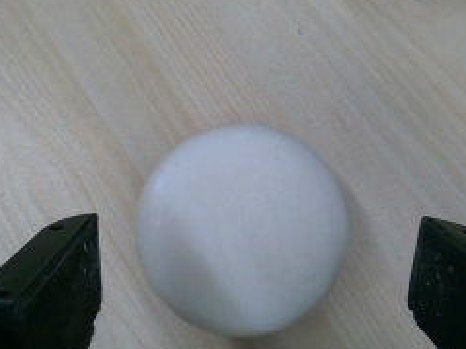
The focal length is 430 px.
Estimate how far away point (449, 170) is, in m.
0.16
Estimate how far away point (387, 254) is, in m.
0.16
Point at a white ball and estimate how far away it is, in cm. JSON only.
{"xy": [244, 221], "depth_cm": 12.4}
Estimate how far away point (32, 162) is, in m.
0.16
